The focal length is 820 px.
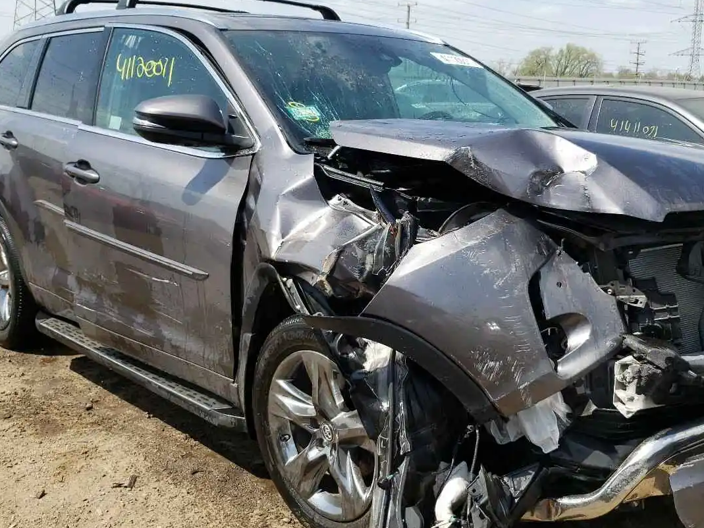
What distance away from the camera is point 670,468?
2278 millimetres

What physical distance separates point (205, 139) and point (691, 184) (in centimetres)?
180

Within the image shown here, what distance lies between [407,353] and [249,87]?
1.44 m

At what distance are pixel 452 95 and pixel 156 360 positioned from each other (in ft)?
6.04

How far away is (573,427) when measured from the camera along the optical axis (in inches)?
95.9

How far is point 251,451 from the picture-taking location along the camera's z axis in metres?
3.80

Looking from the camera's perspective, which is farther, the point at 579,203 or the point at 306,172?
the point at 306,172

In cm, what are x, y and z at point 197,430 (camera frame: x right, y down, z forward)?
(-75, 81, 406)

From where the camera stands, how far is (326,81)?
11.5ft

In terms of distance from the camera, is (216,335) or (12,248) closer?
(216,335)

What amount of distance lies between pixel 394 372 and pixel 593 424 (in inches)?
24.5

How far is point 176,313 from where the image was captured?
348 cm

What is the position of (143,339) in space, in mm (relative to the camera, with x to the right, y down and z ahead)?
(-928, 335, 3732)

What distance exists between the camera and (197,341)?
11.2ft

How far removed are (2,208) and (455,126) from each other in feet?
9.53

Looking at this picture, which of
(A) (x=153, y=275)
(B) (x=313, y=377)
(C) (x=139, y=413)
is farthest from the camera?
(C) (x=139, y=413)

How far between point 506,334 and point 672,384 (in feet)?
1.70

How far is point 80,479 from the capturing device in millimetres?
3579

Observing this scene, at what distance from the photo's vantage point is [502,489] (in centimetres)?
236

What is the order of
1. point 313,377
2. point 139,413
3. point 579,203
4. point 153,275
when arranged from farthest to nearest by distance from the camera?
1. point 139,413
2. point 153,275
3. point 313,377
4. point 579,203

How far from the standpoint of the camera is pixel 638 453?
7.48ft

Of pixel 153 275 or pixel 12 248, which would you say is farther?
pixel 12 248

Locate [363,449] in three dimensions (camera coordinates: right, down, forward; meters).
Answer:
(0.04, 0.64, 2.82)
